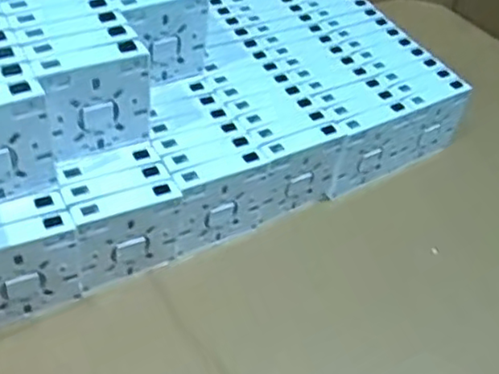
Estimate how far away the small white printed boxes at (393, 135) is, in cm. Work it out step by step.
Edges: (328, 196), (468, 84)
Real size ~ 18.4 cm
Size in pixels = sqrt((468 - 328)**2 + (196 - 84)**2) = 179 px
Focal length ~ 620 px
Depth = focal length * real size / size in pixels = 620 * 18.4 / 179 = 63.7 cm
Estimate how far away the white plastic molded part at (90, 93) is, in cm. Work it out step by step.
Edges: (46, 109), (150, 81)
Real size ~ 8.4 cm
Size in pixels = sqrt((150 - 46)**2 + (109 - 81)**2) = 108 px
Depth = focal length * real size / size in pixels = 620 * 8.4 / 108 = 48.2 cm
